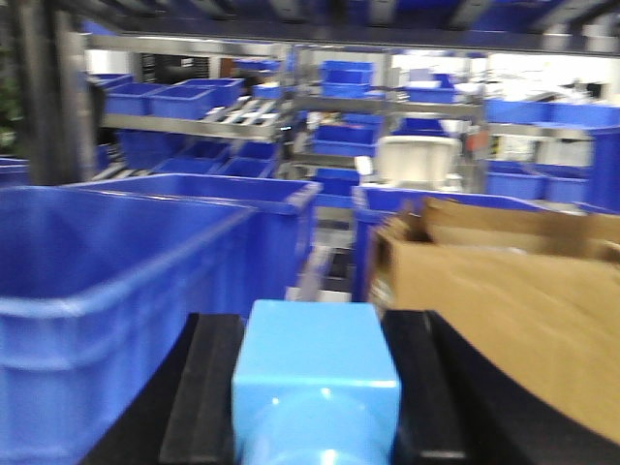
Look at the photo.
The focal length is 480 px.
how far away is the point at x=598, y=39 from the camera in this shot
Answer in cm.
94.3
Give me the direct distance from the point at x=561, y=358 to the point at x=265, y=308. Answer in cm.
26.3
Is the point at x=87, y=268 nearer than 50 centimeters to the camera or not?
No.
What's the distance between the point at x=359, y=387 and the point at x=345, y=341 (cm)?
1.3
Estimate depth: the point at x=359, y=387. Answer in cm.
8.6
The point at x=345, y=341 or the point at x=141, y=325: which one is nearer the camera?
point at x=345, y=341
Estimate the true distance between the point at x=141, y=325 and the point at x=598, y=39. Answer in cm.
101.6
